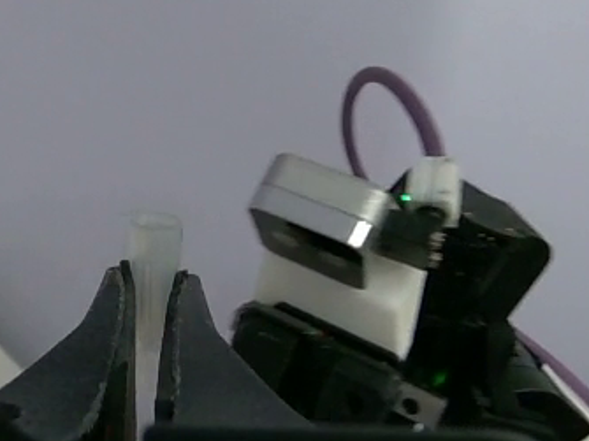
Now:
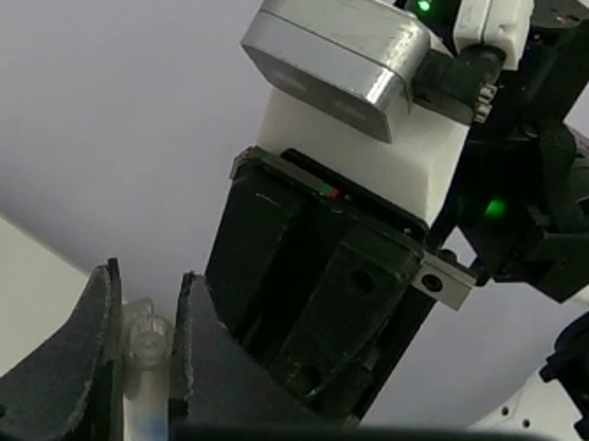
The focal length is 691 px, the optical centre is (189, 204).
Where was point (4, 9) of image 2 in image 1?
[37, 148]
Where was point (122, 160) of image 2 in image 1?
hidden
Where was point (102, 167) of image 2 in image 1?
hidden
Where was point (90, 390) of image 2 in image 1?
on the gripper
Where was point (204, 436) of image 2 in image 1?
on the gripper
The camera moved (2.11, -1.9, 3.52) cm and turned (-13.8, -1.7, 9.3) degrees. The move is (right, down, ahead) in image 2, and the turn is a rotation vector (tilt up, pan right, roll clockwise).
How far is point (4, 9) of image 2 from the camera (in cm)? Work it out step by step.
In image 1: (37, 148)
Lens distortion: small
Without the rotation = (37, 148) rotated by (13.8, 1.7, -9.3) degrees = (31, 1)
Shift in x = 31 - 4 = 27 px
Pixels from centre = 31 - 189 = -158 px
Depth = (focal length * move right - pixels from centre * move ahead) / shift = (691 * 2.11 - (-158) * 3.52) / 27 = (1458.01 - (-556.16)) / 27 = 2014.17 / 27 = 74.6 cm
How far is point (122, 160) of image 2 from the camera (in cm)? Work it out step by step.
In image 1: hidden, so can't triangulate
Depth by eye ≈ 79.6 cm
